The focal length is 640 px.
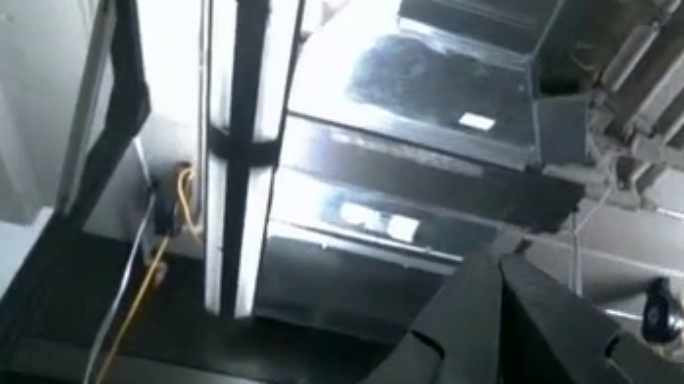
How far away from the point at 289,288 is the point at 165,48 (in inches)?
48.09

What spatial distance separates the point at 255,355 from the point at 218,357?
0.601ft

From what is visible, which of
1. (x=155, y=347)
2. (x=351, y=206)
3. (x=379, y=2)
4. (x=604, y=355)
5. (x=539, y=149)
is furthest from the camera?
(x=155, y=347)

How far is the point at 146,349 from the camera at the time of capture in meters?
3.395

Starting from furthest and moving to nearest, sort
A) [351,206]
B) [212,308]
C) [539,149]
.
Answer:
[212,308], [351,206], [539,149]

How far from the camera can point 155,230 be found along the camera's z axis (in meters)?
3.403

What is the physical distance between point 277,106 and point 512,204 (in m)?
0.967

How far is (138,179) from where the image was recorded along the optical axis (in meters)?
3.046

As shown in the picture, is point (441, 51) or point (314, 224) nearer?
point (441, 51)

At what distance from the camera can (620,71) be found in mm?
1685

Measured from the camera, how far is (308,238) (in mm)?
2574

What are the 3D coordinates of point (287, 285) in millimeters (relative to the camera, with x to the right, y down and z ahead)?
(-231, 418, 2958)

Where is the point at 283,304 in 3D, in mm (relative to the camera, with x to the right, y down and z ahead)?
(-262, 534, 3124)

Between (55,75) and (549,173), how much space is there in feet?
6.801

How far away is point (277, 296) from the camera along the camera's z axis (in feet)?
10.015

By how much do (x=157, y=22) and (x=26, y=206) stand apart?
176.4 cm

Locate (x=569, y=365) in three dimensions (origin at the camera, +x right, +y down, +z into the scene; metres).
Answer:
(0.024, 0.018, 0.065)

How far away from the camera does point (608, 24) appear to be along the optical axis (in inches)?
59.70

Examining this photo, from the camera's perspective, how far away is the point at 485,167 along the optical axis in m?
2.048

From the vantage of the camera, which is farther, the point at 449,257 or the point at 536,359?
the point at 449,257

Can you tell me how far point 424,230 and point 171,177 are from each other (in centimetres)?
125.3

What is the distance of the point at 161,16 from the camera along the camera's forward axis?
2.170 metres

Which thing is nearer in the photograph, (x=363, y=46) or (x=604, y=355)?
(x=604, y=355)
